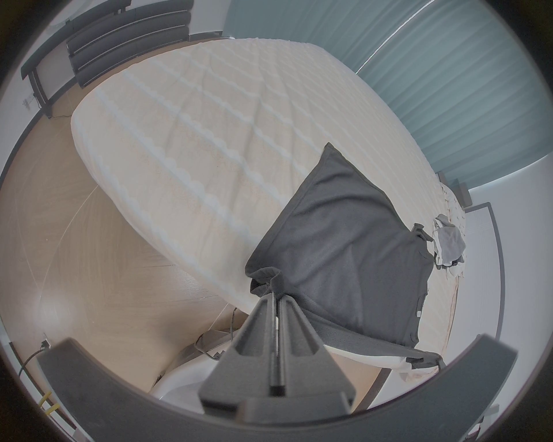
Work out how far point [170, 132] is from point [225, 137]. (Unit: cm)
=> 8.9 centimeters
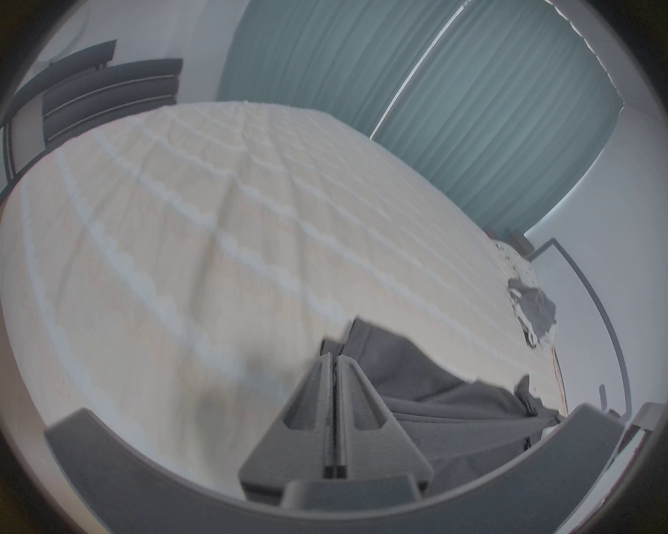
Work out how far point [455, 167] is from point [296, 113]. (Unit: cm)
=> 129.2 centimeters
